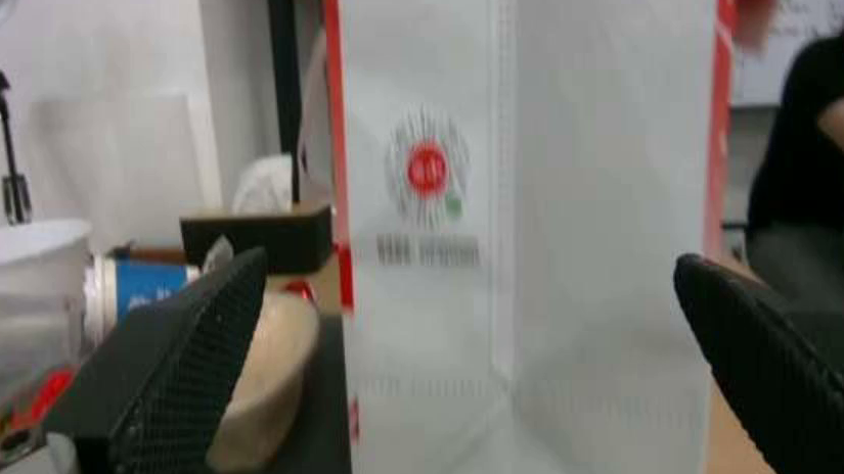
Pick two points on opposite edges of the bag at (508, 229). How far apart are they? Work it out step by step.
Real size ≈ 18.7 cm
Endpoints: (337, 229), (718, 229)
Apparent size = 718 - 337 = 381 px
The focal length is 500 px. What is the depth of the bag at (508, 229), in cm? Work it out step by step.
Depth = focal length × real size / apparent size = 500 × 18.7 / 381 = 24.5 cm
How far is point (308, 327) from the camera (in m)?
0.449
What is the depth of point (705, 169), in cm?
21.5
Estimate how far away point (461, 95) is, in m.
0.250
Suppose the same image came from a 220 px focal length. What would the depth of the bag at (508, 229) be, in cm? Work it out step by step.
Depth = focal length × real size / apparent size = 220 × 18.7 / 381 = 10.8 cm
